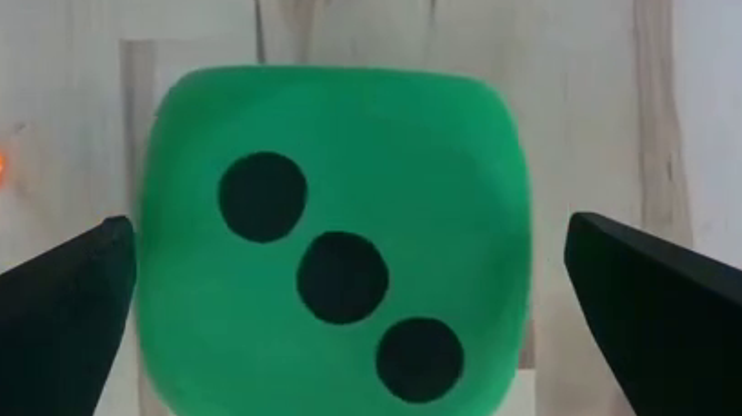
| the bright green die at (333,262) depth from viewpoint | 4.4 in |
